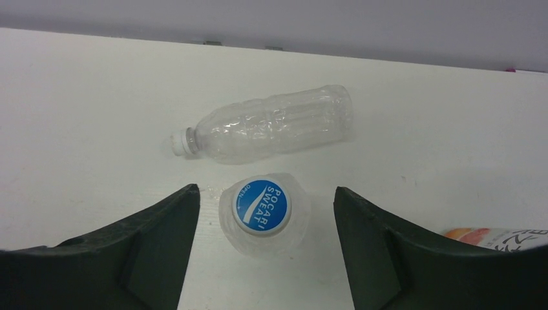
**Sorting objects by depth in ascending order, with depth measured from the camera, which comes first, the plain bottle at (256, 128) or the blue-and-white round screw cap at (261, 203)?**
the blue-and-white round screw cap

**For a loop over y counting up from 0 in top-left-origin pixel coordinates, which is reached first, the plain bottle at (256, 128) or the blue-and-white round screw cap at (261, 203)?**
the plain bottle

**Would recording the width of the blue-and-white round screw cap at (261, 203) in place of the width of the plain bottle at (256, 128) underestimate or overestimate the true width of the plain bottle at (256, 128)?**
underestimate

